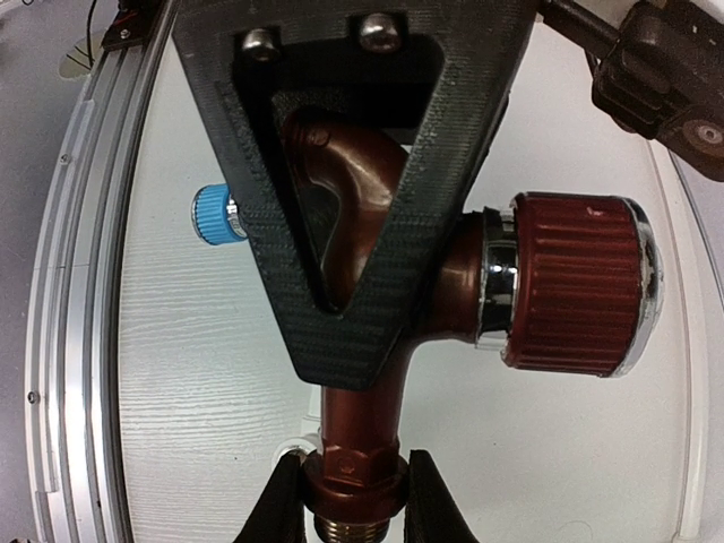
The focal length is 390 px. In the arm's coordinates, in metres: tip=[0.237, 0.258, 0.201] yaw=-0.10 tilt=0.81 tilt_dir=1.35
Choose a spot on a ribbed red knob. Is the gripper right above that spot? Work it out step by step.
Ribbed red knob: at (571, 284)
Going straight down, the gripper lands at: (362, 467)
Gap right in the picture: about 0.029 m
Gap up in the picture: about 0.035 m
Picture right, in the arm's axes = (cos(yaw), sin(yaw)) = (cos(-0.10), sin(-0.10)) = (0.995, -0.100)
Picture up, in the arm's axes = (-sin(yaw), cos(yaw)) = (0.100, 0.995)
Move = gap right * picture right + gap up * picture up = 0.029 * (0.995, -0.100) + 0.035 * (0.100, 0.995) = (0.032, 0.032) m
New position = tip + move = (0.237, 0.258) + (0.032, 0.032) = (0.269, 0.290) m
Distance to move = sqrt(0.032^2 + 0.032^2) = 0.045 m
Lined up (within 0.02 m)? 0.045 >= 0.02, so no
